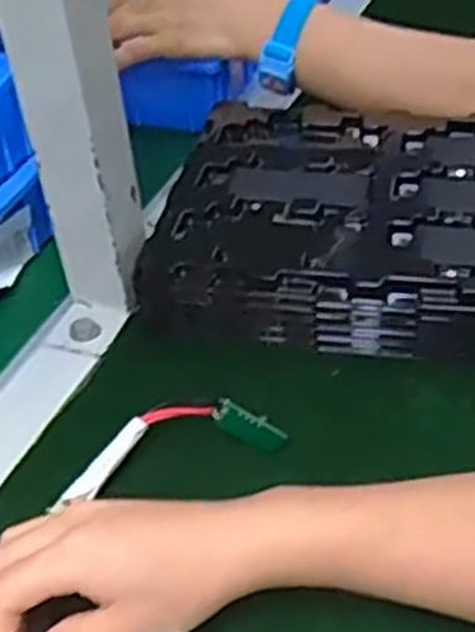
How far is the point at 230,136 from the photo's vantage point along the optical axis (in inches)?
25.49

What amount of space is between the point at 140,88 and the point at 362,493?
17.39 inches

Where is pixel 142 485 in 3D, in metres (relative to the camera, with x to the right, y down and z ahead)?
(-0.050, 0.089, 0.459)

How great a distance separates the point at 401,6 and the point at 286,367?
92.4 cm

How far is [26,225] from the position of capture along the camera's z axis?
60.0 centimetres

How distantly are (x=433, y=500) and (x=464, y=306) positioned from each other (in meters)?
0.154

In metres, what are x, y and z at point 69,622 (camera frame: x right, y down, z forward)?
(-0.071, 0.128, 0.363)

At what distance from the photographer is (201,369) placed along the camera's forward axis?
0.508m

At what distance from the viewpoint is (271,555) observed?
14.16 inches

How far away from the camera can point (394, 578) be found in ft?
1.169

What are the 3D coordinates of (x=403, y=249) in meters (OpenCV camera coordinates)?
(0.098, -0.039, 0.523)

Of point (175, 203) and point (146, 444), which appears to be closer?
point (146, 444)

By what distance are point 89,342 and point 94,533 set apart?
0.202m

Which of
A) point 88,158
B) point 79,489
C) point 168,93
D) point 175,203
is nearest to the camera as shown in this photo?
point 79,489

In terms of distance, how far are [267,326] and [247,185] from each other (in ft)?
0.386

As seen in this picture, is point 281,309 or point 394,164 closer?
point 281,309

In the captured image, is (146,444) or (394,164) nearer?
(146,444)

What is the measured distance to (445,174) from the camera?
58.8 centimetres

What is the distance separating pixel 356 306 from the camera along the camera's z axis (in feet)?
1.647

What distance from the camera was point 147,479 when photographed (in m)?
0.461

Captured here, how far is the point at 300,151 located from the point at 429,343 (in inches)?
7.68

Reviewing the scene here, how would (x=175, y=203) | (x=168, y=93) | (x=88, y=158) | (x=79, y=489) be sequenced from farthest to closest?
(x=168, y=93)
(x=175, y=203)
(x=88, y=158)
(x=79, y=489)

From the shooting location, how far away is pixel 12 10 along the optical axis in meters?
0.457
